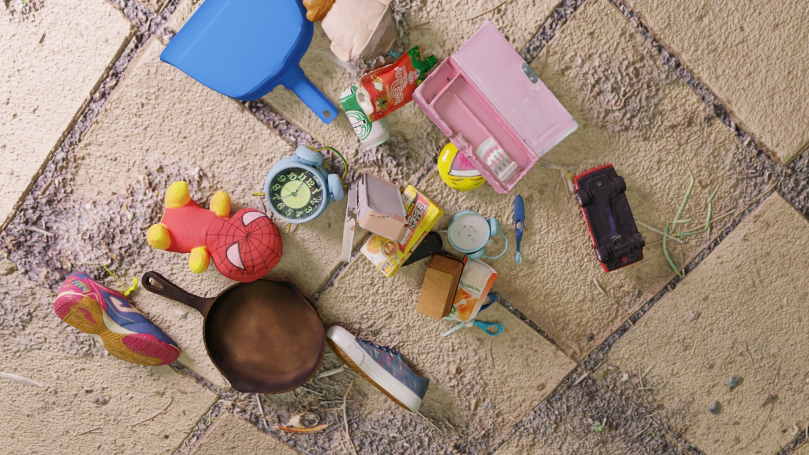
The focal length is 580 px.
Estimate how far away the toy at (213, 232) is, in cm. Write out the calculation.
Endpoints: (164, 198), (281, 257)
Physical size ≈ 22.3 cm
Size in pixels = √((281 − 164)² + (257 − 198)²) = 131 px
Distance = focal length × physical size / size in pixels = 580 × 22.3 / 131 = 98.7 cm
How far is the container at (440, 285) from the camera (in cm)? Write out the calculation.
Endpoints: (449, 255), (430, 316)
Physical size ≈ 11.7 cm
Size in pixels = √((449 − 430)² + (316 − 255)²) = 64 px
Distance = focal length × physical size / size in pixels = 580 × 11.7 / 64 = 106.0 cm
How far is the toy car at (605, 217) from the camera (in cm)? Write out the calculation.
Endpoints: (593, 168), (626, 266)
Physical size ≈ 18.4 cm
Size in pixels = √((626 − 593)² + (266 − 168)²) = 103 px
Distance = focal length × physical size / size in pixels = 580 × 18.4 / 103 = 103.6 cm
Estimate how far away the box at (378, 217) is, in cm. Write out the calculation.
Endpoints: (396, 185), (342, 260)
Physical size ≈ 14.7 cm
Size in pixels = √((396 − 342)² + (260 − 185)²) = 92 px
Distance = focal length × physical size / size in pixels = 580 × 14.7 / 92 = 92.7 cm
